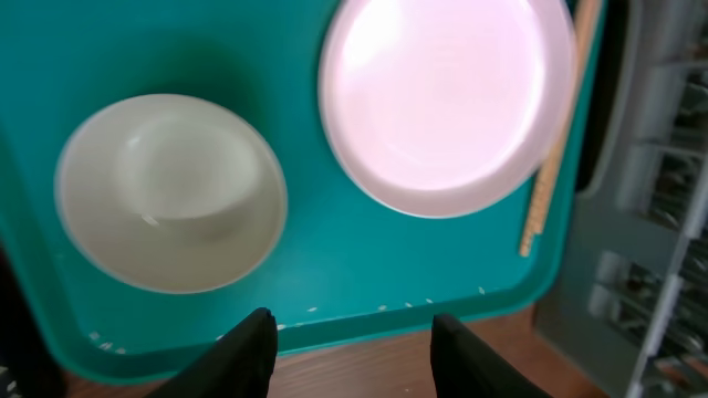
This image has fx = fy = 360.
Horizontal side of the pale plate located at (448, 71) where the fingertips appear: left
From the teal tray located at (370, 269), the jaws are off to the left as seen in the photo.
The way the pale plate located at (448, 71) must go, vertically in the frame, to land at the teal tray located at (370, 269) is down.
